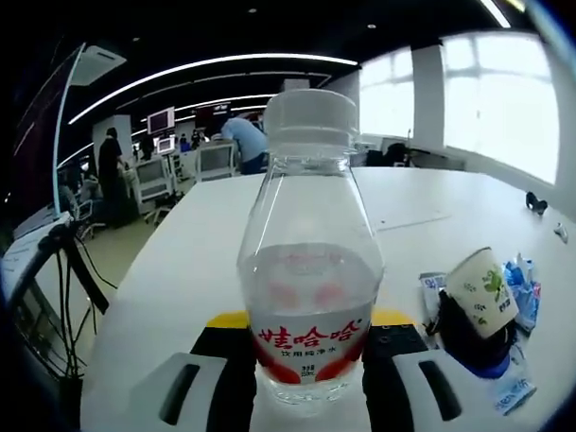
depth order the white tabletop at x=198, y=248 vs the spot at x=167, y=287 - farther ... The white tabletop at x=198, y=248.
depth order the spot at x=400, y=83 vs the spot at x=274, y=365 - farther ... The spot at x=400, y=83.
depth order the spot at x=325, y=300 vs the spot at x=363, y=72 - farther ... The spot at x=363, y=72.
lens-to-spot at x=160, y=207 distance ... 2.6 meters.
